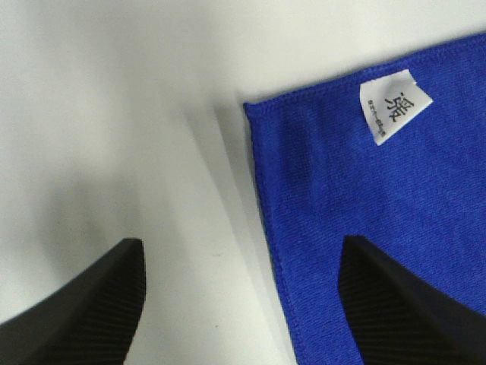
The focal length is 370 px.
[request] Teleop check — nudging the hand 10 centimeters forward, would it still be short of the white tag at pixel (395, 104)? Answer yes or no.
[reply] no
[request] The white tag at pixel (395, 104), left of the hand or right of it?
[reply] right
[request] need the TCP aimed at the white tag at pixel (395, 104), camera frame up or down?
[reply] up
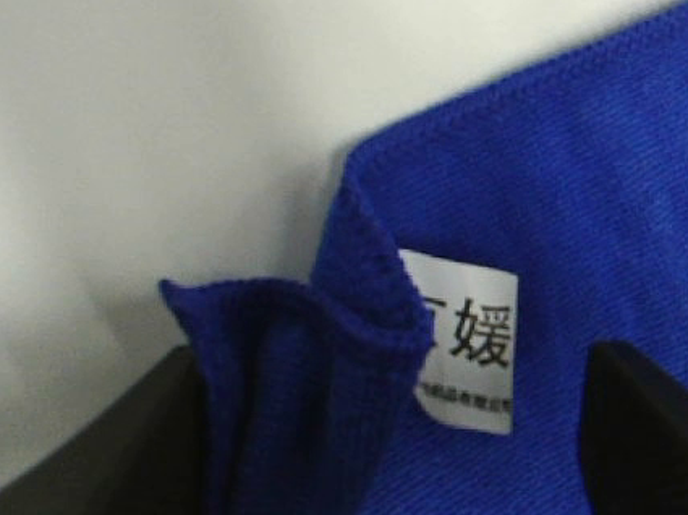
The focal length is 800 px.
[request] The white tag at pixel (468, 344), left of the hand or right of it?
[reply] right
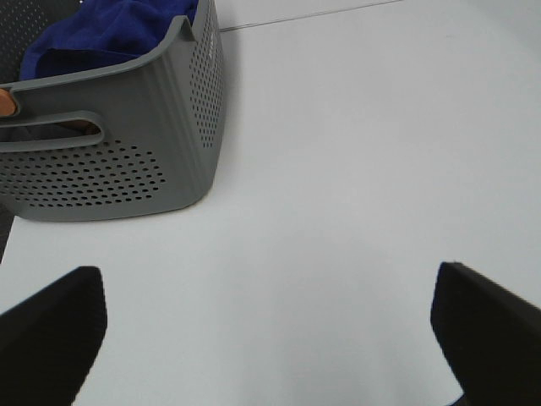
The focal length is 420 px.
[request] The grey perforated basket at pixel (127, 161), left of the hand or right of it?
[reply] left
